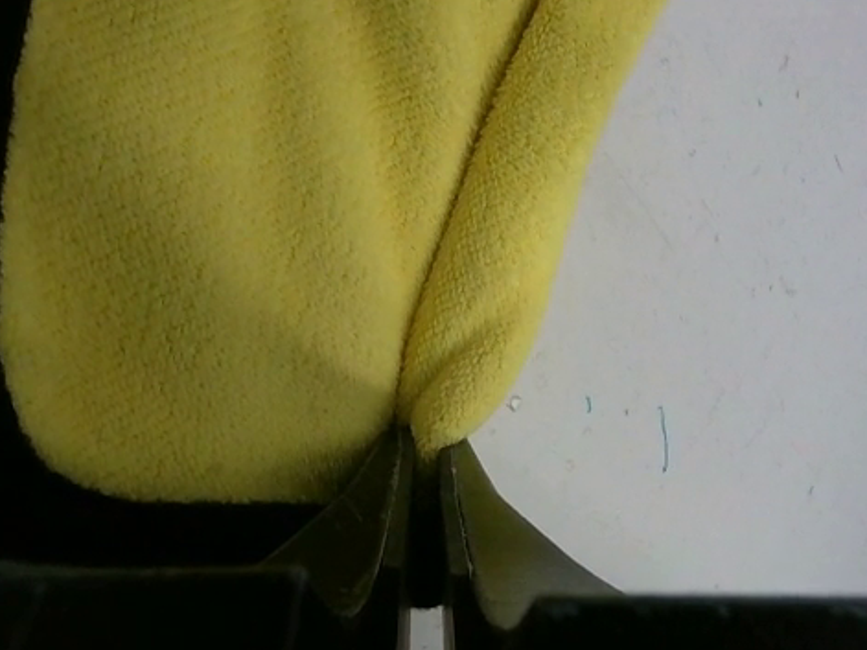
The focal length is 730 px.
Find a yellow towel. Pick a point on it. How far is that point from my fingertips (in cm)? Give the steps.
Where the fingertips would meet: at (424, 439), depth ≈ 14.9 cm
Yellow towel: at (308, 120), depth ≈ 12.8 cm
Forward = object depth − fingertip depth = 12.8 − 14.9 = -2.1 cm
Right of the fingertips ≈ -2.0 cm
Down from the fingertips ≈ -5.9 cm
Distance = √(forward² + right² + down²) = √((-2.1)² + (-2.0)² + (-5.9)²) = 6.6 cm
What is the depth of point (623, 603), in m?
0.033
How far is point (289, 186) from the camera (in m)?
0.128
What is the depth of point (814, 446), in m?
0.319
